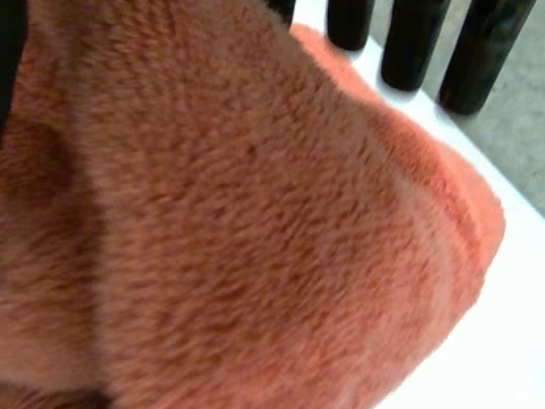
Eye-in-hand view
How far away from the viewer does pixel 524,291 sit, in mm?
348 millimeters

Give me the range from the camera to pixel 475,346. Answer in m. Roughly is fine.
0.25 meters

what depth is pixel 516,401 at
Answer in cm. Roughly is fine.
24 centimeters

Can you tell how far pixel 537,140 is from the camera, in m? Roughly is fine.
0.57 meters

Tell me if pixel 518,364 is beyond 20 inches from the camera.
nope

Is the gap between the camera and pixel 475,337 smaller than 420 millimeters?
yep

